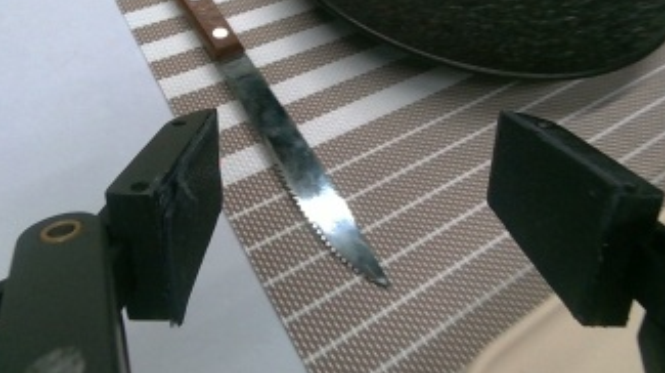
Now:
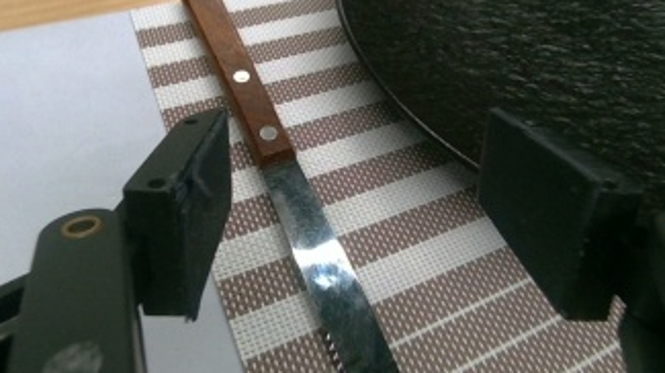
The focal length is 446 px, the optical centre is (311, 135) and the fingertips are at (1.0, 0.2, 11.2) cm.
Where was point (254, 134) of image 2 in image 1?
[208, 36]
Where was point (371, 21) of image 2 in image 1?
out of view
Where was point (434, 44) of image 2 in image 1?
out of view
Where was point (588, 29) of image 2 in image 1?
out of view
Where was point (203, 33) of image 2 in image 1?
out of view
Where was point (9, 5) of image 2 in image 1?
out of view
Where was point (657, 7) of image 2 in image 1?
out of view
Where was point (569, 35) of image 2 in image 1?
out of view
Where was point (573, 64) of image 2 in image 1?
out of view
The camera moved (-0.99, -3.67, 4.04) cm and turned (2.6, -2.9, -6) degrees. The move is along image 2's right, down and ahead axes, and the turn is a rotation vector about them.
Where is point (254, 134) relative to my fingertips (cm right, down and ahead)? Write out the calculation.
Same point in image 1: (208, 36)
Lens distortion: small
With the camera's turn undone = (208, 36) rotated by (-2.6, 2.9, 6) degrees = (242, 49)
Parallax in y = 49 − 134 = -85 px
Pixels from centre = 49 − 135 = -86 px
Depth = (focal length × move down − pixels from centre × move ahead) / parallax = (446 × (-3.67) − (-86) × 4.04) / (-85) = (-1636.82 − (-347.44)) / (-85) = -1289.38 / (-85) = 15.2 cm
Right of the camera = (x − centre x) × depth / focal length = (254 − 311) × 15.2 / 446 = -1.9 cm
Down from the camera = (y − centre y) × depth / focal length = (134 − 135) × 15.2 / 446 = 0.0 cm
Offset = (right, down, depth) − fingertips = (-1.9, 0.0, 15.2) − (1.0, 0.2, 11.2) = (-2.9, -0.2, 4.0) cm
Would closing now pinch that exact spot? no
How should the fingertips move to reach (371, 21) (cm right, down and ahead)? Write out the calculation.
Same point in image 1: out of view, so can't triangulate
Estimated depth ≈ 17.3 cm
Right of the camera = (x − centre x) × depth / focal length = (371 − 311) × 17.3 / 446 = 2.3 cm
Down from the camera = (y − centre y) × depth / focal length = (21 − 135) × 17.3 / 446 = -4.4 cm
Offset = (right, down, depth) − fingertips = (2.3, -4.4, 17.3) − (1.0, 0.2, 11.2) = (1.3, -4.6, 6.1) cm
Would closing now pinch that exact spot? no
